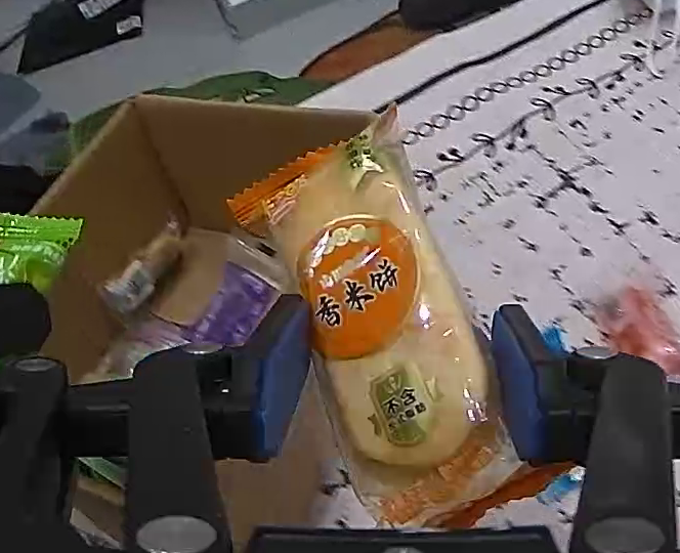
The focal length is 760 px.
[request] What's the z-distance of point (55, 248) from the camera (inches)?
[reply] 8.3 inches
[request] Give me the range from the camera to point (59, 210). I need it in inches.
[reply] 14.2 inches
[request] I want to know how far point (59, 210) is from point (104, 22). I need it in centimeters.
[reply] 136.4 centimeters
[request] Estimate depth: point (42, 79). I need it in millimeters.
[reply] 1526 millimeters
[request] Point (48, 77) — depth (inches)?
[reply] 60.1 inches
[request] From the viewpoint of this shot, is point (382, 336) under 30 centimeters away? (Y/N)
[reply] Y
